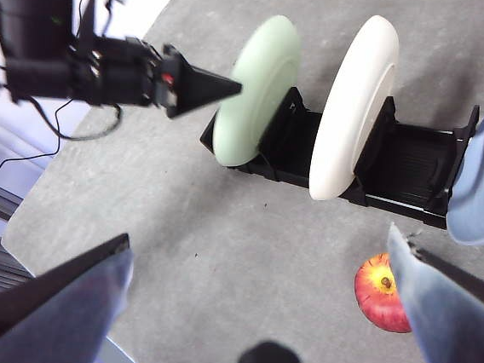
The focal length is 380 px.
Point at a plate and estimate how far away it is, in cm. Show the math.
Position in the image: (267, 66)
Opposite edges: (220, 163), (291, 22)
Apparent size = √((291 − 220)² + (163 − 22)²) = 158 px
Real size ≈ 18.7 cm
Distance from the camera = focal length × real size ÷ apparent size = 380 × 18.7 ÷ 158 = 45.0 cm
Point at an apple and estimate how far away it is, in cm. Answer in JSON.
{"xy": [378, 299], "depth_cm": 35.1}
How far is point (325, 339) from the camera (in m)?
0.41
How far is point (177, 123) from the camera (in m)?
0.72
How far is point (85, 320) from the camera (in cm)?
10.1
